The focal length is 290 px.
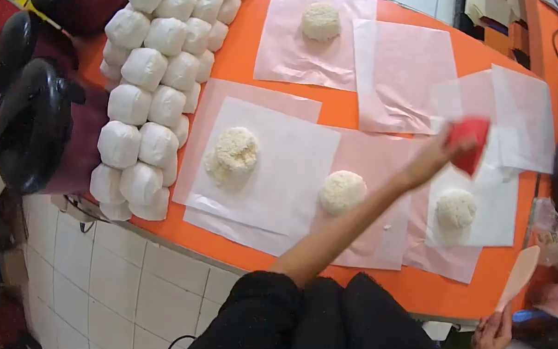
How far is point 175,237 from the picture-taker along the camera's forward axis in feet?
1.87

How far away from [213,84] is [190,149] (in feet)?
0.47

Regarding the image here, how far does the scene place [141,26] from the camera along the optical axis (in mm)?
417

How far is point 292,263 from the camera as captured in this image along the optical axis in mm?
361

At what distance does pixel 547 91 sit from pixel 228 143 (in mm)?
877

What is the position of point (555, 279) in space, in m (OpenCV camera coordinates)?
(0.658, 0.269, 0.406)

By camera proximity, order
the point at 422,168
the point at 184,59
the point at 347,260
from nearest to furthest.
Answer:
the point at 422,168 < the point at 184,59 < the point at 347,260

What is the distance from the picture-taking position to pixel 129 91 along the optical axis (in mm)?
427

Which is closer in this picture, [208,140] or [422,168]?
[422,168]

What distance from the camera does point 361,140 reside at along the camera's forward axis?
546mm

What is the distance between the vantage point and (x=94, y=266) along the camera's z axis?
144.4 centimetres

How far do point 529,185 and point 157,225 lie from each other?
876mm

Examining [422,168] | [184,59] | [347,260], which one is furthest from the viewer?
[347,260]

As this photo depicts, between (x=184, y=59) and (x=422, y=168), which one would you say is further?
(x=184, y=59)

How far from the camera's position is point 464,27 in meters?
1.28

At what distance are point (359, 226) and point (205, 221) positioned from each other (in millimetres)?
318

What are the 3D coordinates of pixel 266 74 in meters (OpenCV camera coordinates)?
(-0.029, -0.205, 0.563)

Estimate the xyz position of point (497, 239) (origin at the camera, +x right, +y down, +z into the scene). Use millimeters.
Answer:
(492, 155, 495)

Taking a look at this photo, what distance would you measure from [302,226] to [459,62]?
1.717ft

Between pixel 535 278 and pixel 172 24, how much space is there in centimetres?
97.8

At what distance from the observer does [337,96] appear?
0.55m

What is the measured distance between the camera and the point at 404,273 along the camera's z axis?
0.52 meters
